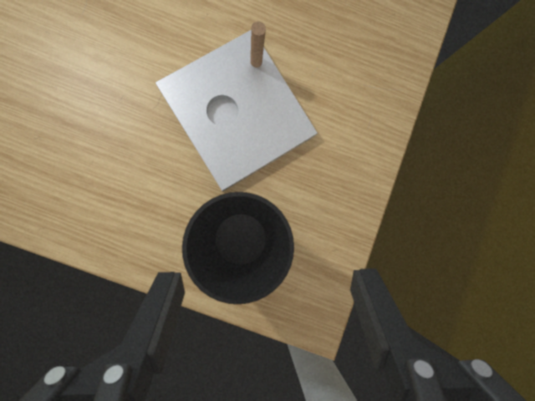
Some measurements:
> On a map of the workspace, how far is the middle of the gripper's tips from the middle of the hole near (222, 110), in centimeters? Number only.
12.8
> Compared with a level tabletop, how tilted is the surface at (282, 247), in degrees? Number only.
82
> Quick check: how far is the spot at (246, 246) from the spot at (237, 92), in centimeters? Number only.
14.3
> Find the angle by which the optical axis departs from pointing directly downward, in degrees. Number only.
5
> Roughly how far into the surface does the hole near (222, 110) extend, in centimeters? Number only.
0.9
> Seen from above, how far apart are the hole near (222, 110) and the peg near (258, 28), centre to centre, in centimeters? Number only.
5.7
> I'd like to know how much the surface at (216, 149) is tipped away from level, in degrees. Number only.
0
